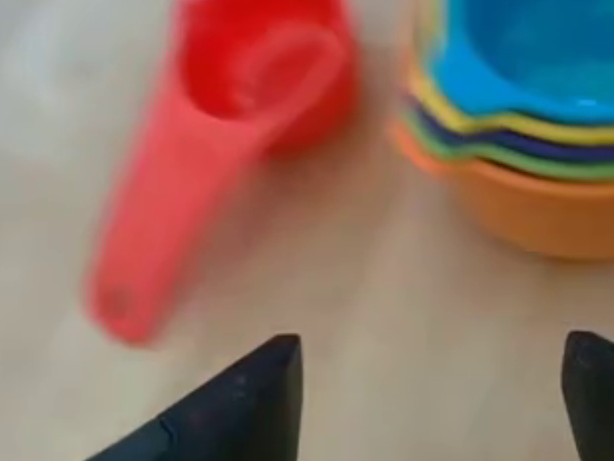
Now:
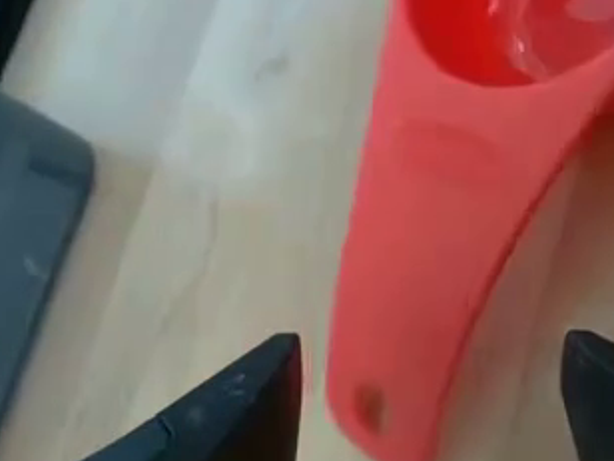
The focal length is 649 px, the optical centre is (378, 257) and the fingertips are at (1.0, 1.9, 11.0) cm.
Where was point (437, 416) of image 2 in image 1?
[153, 308]
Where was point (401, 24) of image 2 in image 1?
[173, 70]
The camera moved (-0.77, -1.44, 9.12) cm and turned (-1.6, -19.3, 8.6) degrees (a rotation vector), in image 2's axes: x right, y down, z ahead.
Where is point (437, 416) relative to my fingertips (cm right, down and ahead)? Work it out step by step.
Same point in image 1: (153, 308)
Lens distortion: small
Without the rotation = (153, 308) rotated by (1.6, 19.3, -8.6) degrees = (388, 303)
Parallax in y = 303 - 416 = -113 px
Pixels from centre = 303 - 257 = 46 px
Depth = (focal length · move down - pixels from centre · move ahead) / parallax = (649 · (-1.44) - 46 · 9.12) / (-113) = (-934.56 - 419.52) / (-113) = -1354.08 / (-113) = 12.0 cm
Right of the camera = (x - centre x) · depth / focal length = (437 - 378) · 12.0 / 649 = 1.1 cm
Down from the camera = (y - centre y) · depth / focal length = (416 - 257) · 12.0 / 649 = 2.9 cm
From the fingertips = (right, down, depth) - fingertips = (1.1, 2.9, 12.0) - (1.0, 1.9, 11.0) = (0.1, 1.0, 1.0) cm
Between the fingers? maybe
